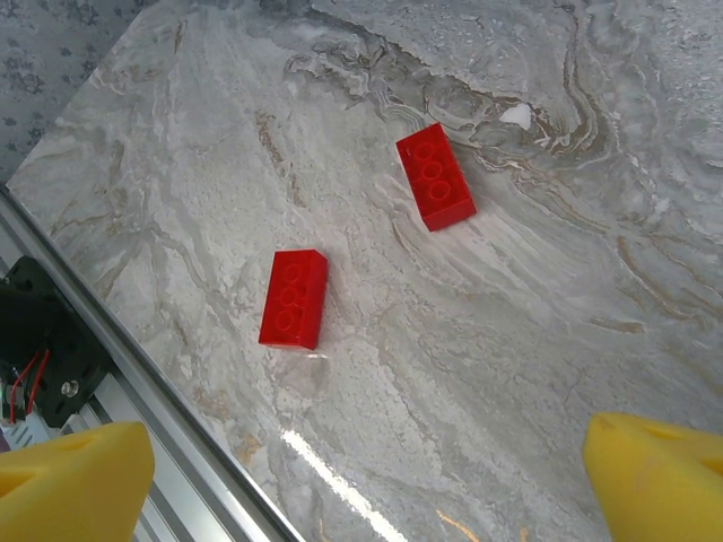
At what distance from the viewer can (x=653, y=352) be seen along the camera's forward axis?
0.706 feet

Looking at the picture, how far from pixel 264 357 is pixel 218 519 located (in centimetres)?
10.4

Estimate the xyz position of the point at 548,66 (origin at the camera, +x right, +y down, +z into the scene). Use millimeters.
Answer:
(125, -139, 295)

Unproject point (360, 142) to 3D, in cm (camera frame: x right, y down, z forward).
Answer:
(-0.2, -9.8, 33.6)

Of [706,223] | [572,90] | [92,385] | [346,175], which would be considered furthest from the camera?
[92,385]

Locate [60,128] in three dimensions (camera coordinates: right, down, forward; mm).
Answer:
(-370, -175, 533)

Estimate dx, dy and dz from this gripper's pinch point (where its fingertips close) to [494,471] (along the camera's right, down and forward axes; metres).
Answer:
(0.066, 0.067, 0.132)

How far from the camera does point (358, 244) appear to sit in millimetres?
306

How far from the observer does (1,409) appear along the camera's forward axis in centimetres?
38.7

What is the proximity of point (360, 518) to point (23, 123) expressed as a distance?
2.144 feet

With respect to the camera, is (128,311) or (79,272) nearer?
(128,311)

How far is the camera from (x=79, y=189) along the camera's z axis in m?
0.471

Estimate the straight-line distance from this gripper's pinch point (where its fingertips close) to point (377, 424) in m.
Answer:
0.173

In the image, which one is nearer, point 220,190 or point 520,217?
point 520,217

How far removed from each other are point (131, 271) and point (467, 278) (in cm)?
29.6

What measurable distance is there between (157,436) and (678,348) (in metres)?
0.331

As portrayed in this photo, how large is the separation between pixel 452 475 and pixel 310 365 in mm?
110

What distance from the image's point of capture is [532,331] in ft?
0.792

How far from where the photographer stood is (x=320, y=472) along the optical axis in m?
0.261

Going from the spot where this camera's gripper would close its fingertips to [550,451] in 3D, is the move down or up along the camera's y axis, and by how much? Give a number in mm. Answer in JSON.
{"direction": "down", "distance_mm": 54}

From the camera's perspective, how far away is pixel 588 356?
0.742 feet

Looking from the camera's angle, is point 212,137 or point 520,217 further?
point 212,137

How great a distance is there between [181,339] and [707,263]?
34.1 centimetres

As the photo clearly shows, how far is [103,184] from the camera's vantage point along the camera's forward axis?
0.457m

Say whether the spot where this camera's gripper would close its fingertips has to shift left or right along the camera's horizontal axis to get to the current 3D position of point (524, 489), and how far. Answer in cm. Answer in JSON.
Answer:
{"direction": "right", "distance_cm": 7.9}

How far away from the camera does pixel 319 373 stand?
28.4 centimetres

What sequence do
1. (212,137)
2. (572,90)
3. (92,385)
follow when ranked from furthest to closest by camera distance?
(212,137) → (92,385) → (572,90)
